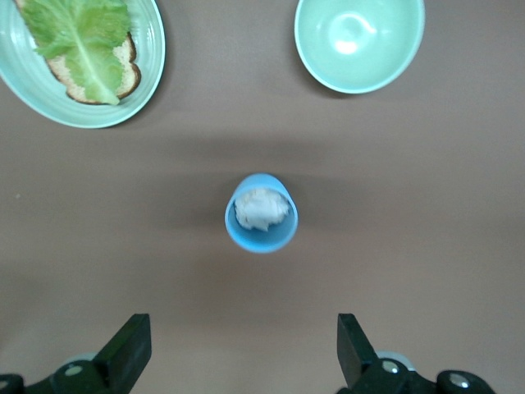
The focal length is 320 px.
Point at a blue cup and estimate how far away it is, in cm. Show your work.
Position in the image: (257, 241)
Opposite edges: (235, 189), (288, 242)
Apparent size = √((288 − 235)² + (242 − 189)²) = 75 px
Physical size ≈ 8.4 cm
Distance from the camera = focal length × physical size / apparent size = 320 × 8.4 / 75 = 35.8 cm
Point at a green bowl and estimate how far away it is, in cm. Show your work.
Position in the image: (356, 44)
Opposite edges: (296, 46), (418, 46)
Apparent size = 418 − 296 = 122 px
Physical size ≈ 13.2 cm
Distance from the camera = focal length × physical size / apparent size = 320 × 13.2 / 122 = 34.6 cm
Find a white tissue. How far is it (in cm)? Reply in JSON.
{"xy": [261, 208], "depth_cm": 38.4}
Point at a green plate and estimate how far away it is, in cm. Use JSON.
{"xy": [25, 70], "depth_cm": 37.5}
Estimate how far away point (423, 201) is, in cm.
45.2
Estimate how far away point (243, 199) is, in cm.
37.5
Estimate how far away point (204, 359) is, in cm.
53.3
